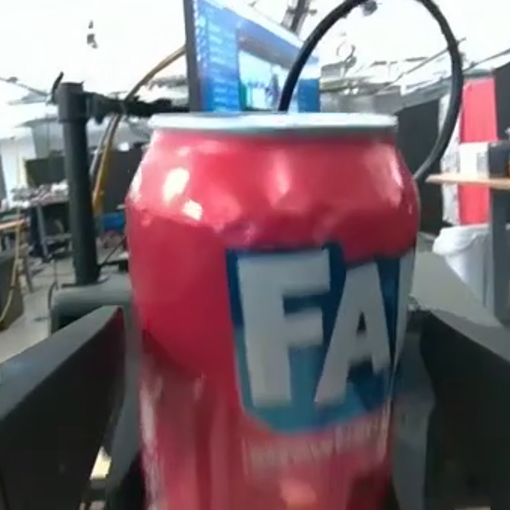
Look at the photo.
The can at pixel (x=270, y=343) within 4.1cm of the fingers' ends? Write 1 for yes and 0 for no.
1
